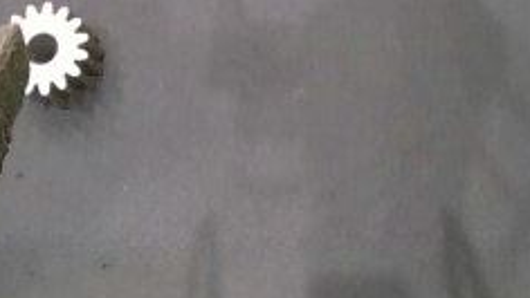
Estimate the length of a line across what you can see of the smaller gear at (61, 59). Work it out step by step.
Actual span ≈ 4.6 cm
Edges: (51, 3), (70, 105)
Span in the image = √((70 − 51)² + (105 − 3)²) = 104 px
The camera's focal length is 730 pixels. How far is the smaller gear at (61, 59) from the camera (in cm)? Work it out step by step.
Depth = focal length × actual span / span in the image = 730 × 4.6 / 104 = 32.3 cm
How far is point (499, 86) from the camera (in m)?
0.320
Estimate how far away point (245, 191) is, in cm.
32.0
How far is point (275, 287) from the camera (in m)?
0.309
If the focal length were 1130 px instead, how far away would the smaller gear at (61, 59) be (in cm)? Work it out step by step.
Depth = focal length × actual span / span in the image = 1130 × 4.6 / 104 = 50.0 cm
